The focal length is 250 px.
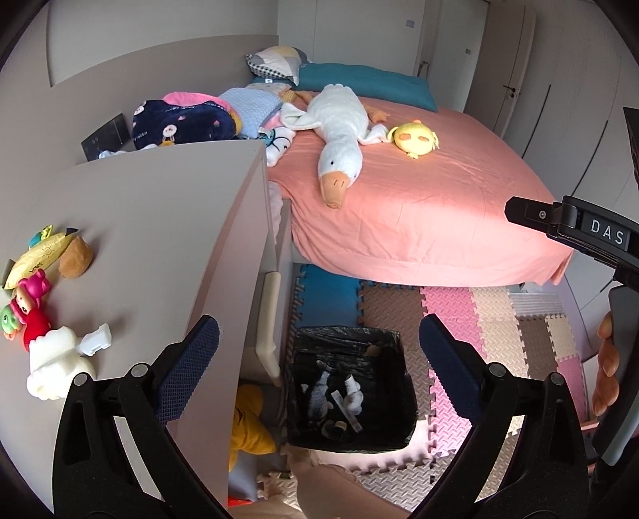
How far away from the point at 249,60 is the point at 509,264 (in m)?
1.96

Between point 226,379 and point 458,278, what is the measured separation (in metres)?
1.04

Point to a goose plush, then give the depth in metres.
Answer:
[339, 136], 0.779 metres

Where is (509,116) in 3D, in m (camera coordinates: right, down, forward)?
(1.907, -1.399, 1.646)

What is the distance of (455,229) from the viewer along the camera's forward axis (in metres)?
0.79

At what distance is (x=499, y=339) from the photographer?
887mm

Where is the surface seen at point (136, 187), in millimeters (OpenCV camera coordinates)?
(-245, -88, 251)

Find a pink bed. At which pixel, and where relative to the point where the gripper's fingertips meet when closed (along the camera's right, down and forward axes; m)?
[419, 208], offset (0.324, -0.187, 0.626)

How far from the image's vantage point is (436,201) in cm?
76.0

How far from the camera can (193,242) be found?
199 mm

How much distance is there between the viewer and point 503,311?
38.82 inches

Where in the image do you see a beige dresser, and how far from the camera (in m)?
(151, 224), 0.211 m

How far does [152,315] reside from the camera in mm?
151

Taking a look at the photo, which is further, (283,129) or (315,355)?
(283,129)

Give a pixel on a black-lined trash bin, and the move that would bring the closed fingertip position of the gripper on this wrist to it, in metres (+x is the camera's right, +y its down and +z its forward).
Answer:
[404,403], offset (0.241, 0.395, 0.456)

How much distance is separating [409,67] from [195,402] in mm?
3200

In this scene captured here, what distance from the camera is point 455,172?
89.5 cm

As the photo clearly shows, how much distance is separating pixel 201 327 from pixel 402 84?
78.51 inches

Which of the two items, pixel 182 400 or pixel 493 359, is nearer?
pixel 182 400

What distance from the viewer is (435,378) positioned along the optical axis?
0.79m

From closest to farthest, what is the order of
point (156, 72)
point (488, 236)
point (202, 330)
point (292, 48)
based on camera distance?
point (202, 330) → point (156, 72) → point (488, 236) → point (292, 48)
